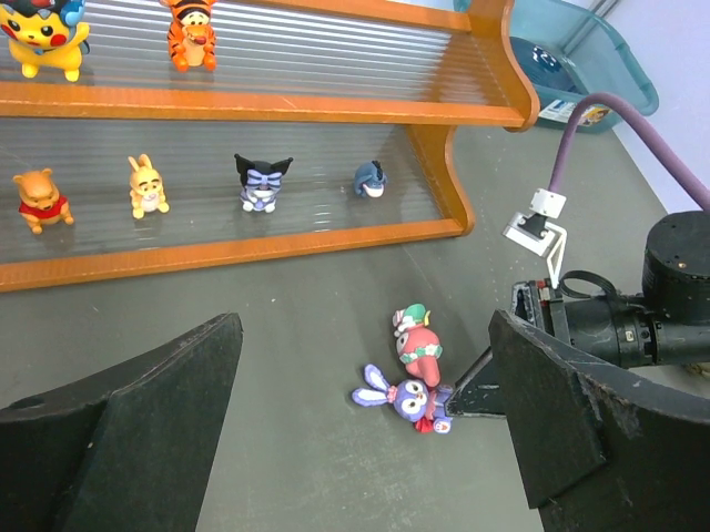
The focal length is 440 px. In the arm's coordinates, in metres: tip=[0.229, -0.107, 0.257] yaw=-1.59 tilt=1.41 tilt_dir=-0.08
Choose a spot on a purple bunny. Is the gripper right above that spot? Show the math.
Purple bunny: at (419, 405)
Spot straight below the gripper: (257, 434)
Error right in the picture: about 0.133 m
Error up in the picture: about 0.029 m
Picture right, in the arm's axes = (cos(yaw), sin(yaw)) = (cos(-1.59), sin(-1.59)) = (-0.019, -1.000)
Picture up, in the arm's axes = (-sin(yaw), cos(yaw)) = (1.000, -0.019)
Move = error right * picture right + error up * picture up = 0.133 * (-0.019, -1.000) + 0.029 * (1.000, -0.019) = (0.026, -0.134) m
Goal = tip + move = (0.229, -0.107) + (0.026, -0.134) = (0.255, -0.241) m
Length of the move = sqrt(0.026^2 + (-0.134)^2) = 0.136 m
Lined up (within 0.02 m)? 0.136 >= 0.02, so no
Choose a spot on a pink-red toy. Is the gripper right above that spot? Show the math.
Pink-red toy: at (417, 343)
Spot straight below the gripper: (257, 434)
Error right in the picture: about 0.127 m
Error up in the picture: about 0.080 m
Picture right, in the arm's axes = (cos(yaw), sin(yaw)) = (cos(-1.59), sin(-1.59)) = (-0.019, -1.000)
Picture up, in the arm's axes = (-sin(yaw), cos(yaw)) = (1.000, -0.019)
Move = error right * picture right + error up * picture up = 0.127 * (-0.019, -1.000) + 0.080 * (1.000, -0.019) = (0.078, -0.129) m
Goal = tip + move = (0.229, -0.107) + (0.078, -0.129) = (0.307, -0.236) m
Length of the move = sqrt(0.078^2 + (-0.129)^2) = 0.151 m
Lined up (within 0.02 m)? 0.151 >= 0.02, so no
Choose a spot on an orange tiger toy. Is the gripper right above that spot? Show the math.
Orange tiger toy: at (191, 33)
Spot straight below the gripper: (257, 434)
Error right in the picture: about -0.094 m
Error up in the picture: about 0.195 m
Picture right, in the arm's axes = (cos(yaw), sin(yaw)) = (cos(-1.59), sin(-1.59)) = (-0.019, -1.000)
Picture up, in the arm's axes = (-sin(yaw), cos(yaw)) = (1.000, -0.019)
Move = error right * picture right + error up * picture up = -0.094 * (-0.019, -1.000) + 0.195 * (1.000, -0.019) = (0.197, 0.090) m
Goal = tip + move = (0.229, -0.107) + (0.197, 0.090) = (0.426, -0.017) m
Length of the move = sqrt(0.197^2 + 0.090^2) = 0.217 m
Lined up (within 0.02 m)? 0.217 >= 0.02, so no
